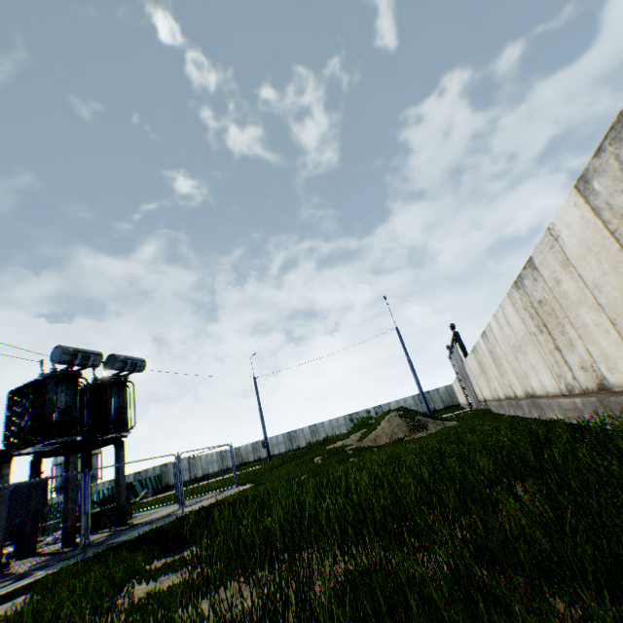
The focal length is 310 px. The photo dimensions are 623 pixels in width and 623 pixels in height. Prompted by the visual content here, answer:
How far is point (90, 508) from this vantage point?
920 cm

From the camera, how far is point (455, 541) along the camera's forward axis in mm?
2523

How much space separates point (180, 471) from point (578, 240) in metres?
14.5

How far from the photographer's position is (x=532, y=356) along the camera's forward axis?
347 inches

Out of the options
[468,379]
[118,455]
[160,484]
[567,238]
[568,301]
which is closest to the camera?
[567,238]

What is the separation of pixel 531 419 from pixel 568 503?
963cm

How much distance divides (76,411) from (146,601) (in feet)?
38.0

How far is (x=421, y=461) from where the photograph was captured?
676cm

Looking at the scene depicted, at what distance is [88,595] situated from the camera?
468 centimetres

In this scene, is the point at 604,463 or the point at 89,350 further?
the point at 89,350

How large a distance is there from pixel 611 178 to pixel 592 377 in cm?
411

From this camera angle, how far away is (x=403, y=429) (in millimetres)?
18422

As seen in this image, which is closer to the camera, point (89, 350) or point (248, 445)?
point (89, 350)

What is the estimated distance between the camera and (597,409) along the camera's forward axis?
631 cm

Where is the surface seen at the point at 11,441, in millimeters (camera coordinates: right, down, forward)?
(-11885, 5143, 12328)

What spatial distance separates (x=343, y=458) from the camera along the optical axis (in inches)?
580

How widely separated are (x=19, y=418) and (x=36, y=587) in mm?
8748

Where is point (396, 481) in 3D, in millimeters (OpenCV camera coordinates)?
(1496, 2984, 5473)

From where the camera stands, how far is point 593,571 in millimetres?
2131

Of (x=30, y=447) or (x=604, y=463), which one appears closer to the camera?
(x=604, y=463)

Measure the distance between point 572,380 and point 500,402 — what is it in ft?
31.8

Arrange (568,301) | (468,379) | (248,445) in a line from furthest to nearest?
(248,445), (468,379), (568,301)

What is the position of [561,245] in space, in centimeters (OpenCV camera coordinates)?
(433, -114, 541)
